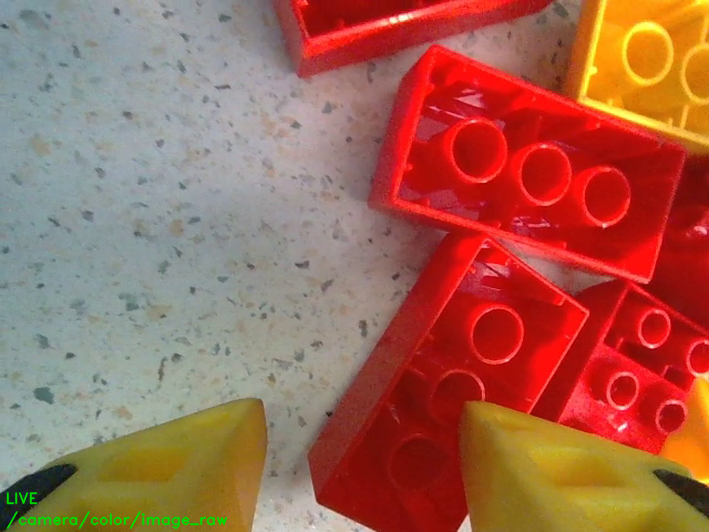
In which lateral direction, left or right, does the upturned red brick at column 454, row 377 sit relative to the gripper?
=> Right
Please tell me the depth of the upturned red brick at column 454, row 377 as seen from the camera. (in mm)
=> Around 91 millimeters
